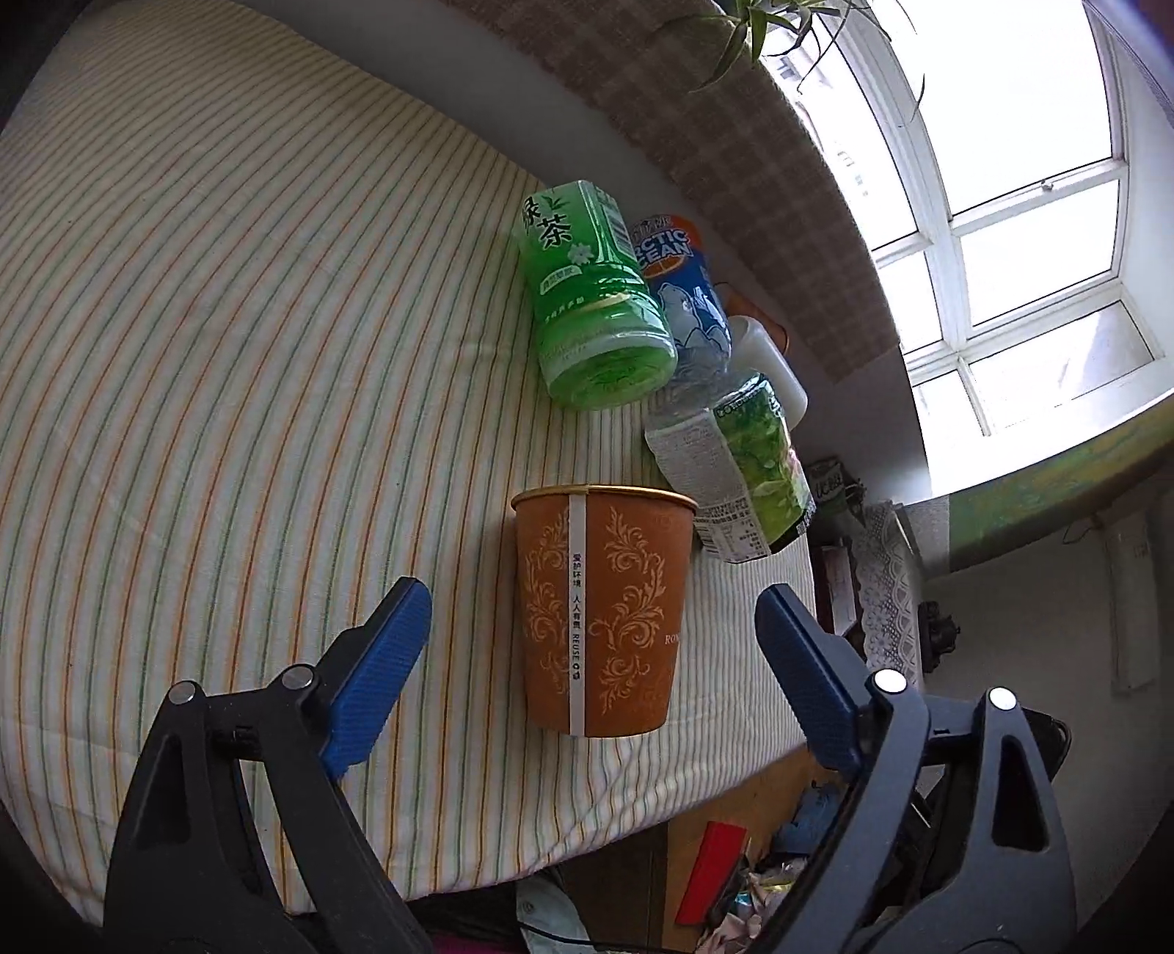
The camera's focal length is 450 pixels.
If the orange paper cup and the blue bottle located at x=679, y=287 were towed in a line straight toward the camera, would the orange paper cup be in front?
[a] yes
[b] no
a
If the rule is 'grab the blue bottle located at x=679, y=287 unless it is farther from the camera than the orange paper cup', should the blue bottle located at x=679, y=287 be grabbed?
[a] yes
[b] no
b
Which has less clearance from the photo's bottom edge, the blue bottle located at x=679, y=287 or the orange paper cup?
[a] the orange paper cup
[b] the blue bottle
a
